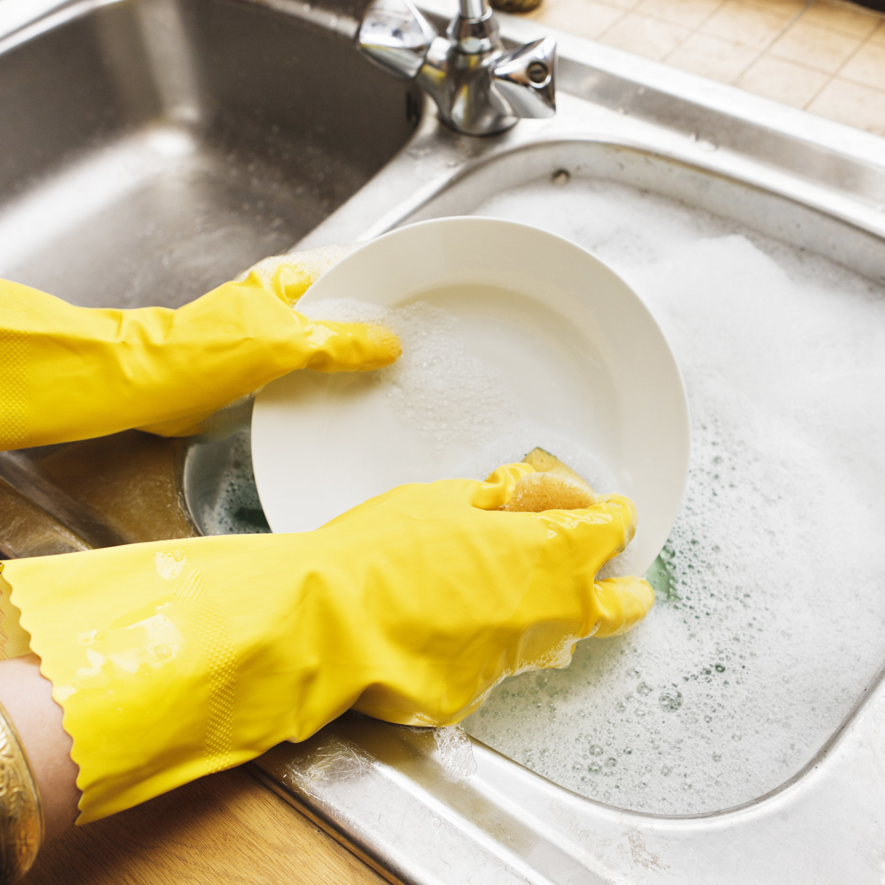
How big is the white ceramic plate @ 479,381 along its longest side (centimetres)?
23.6cm
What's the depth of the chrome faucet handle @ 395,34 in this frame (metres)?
0.604m
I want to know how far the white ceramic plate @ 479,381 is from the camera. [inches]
21.1in
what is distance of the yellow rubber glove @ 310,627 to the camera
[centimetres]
40.3cm
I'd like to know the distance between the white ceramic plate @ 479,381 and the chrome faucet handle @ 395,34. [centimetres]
24.2cm
